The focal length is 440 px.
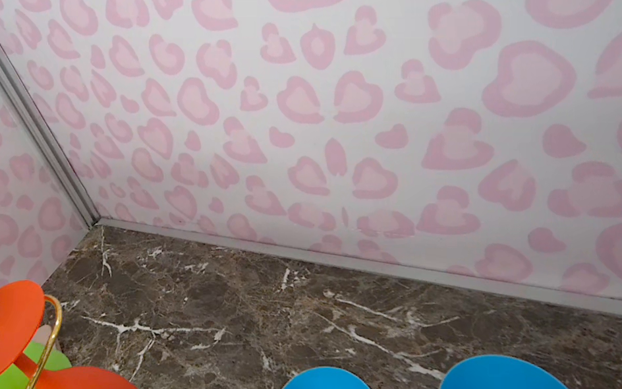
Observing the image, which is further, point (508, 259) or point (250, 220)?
point (250, 220)

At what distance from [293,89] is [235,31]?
9.8 centimetres

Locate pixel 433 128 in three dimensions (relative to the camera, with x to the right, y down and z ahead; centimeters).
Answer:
(12.5, -6.6, 54.9)

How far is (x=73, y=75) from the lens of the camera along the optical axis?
0.688 m

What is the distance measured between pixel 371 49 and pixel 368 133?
0.325 ft

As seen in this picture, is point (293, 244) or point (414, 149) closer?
point (414, 149)

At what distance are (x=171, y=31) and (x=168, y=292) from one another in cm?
38.1

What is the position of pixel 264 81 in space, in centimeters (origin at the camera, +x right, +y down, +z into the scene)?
(-6.4, -13.5, 58.3)

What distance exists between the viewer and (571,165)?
52.8 centimetres

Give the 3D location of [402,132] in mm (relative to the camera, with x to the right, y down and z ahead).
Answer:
(96, -65, 565)

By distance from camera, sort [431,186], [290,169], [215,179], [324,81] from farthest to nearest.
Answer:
[215,179], [290,169], [431,186], [324,81]

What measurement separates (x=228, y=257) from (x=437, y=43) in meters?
0.425

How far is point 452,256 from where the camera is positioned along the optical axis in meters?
0.651

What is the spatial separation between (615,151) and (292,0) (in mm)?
337

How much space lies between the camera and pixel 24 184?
0.788 m

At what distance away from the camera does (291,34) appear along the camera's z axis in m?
0.534

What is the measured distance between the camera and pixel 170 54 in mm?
602

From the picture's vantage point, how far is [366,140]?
0.587 meters

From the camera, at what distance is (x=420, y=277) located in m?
0.647

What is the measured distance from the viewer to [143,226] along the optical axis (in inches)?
33.28

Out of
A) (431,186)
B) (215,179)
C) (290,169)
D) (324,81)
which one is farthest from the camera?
(215,179)

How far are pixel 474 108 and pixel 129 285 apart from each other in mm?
569

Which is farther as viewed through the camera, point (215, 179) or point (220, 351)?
point (215, 179)
